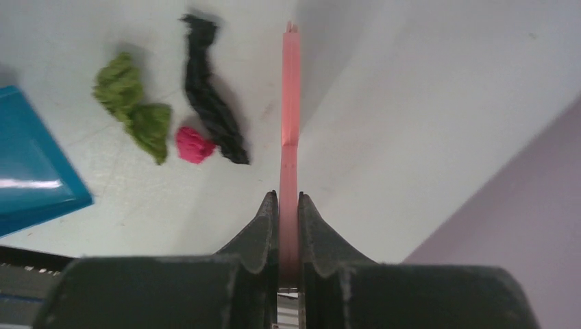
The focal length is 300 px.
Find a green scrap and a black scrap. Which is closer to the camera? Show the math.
Green scrap: pixel (118, 90), depth ≈ 22.3 cm
Black scrap: pixel (212, 110), depth ≈ 26.8 cm
Depths: 22.3 < 26.8
Closer to the camera: green scrap
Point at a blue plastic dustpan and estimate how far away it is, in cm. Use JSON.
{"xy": [43, 188], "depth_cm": 28.6}
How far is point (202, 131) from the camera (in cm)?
28.2
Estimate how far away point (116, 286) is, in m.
0.033
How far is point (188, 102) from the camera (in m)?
0.262
